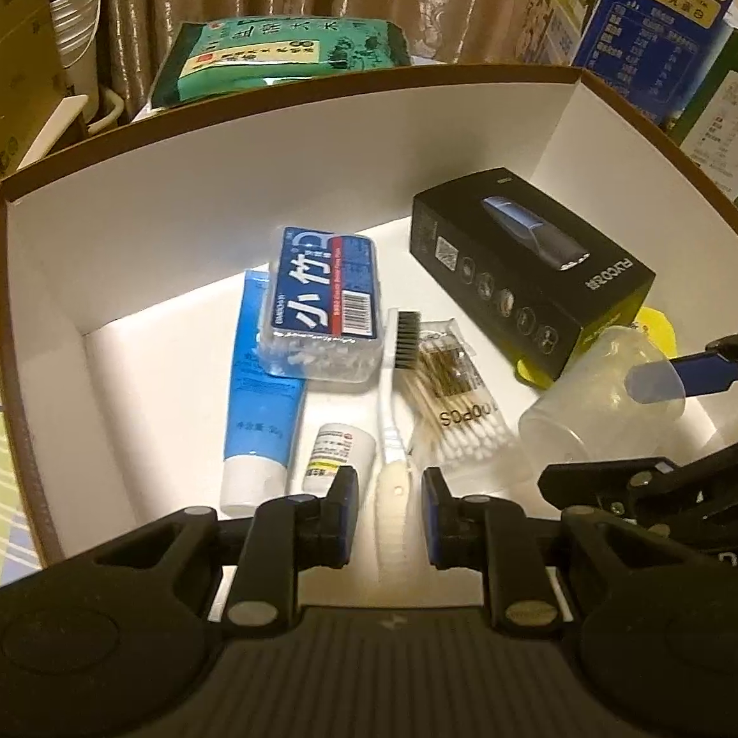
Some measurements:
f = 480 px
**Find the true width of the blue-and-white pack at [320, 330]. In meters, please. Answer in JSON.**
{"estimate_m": 0.053}

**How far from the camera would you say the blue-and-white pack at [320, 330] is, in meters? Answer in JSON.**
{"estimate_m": 0.206}

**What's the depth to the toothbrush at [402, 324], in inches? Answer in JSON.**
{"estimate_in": 8.8}

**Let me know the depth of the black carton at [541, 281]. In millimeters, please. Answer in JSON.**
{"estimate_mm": 224}

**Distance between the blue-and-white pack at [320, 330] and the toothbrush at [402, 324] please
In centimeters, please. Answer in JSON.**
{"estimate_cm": 4.0}

